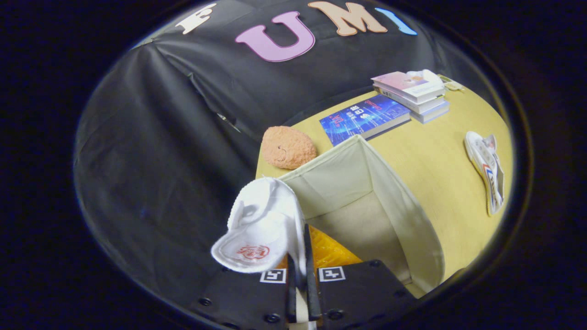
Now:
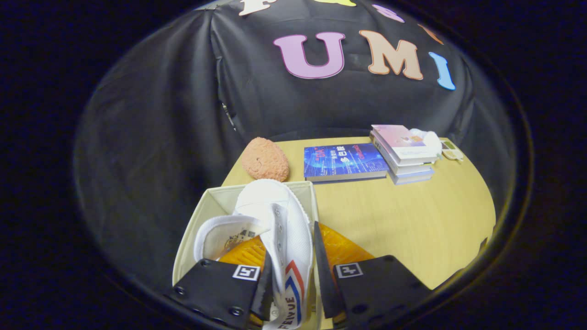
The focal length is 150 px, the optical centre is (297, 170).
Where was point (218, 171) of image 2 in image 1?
[244, 178]
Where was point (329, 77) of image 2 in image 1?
[307, 51]
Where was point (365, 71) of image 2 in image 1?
[336, 36]
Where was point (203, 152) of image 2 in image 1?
[223, 163]
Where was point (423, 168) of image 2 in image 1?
[438, 101]
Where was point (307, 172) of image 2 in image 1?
[335, 140]
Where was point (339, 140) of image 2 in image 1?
[349, 102]
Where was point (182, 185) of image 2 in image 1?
[217, 203]
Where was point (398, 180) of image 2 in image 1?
[424, 118]
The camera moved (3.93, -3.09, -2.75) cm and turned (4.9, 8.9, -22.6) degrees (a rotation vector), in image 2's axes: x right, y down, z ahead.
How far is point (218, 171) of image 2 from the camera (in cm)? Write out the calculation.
In image 1: (244, 178)
Lens distortion: too large to triangulate
Estimated depth ≈ 68.6 cm
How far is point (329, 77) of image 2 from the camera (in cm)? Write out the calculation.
In image 1: (307, 51)
Lens distortion: too large to triangulate
Estimated depth ≈ 56.0 cm
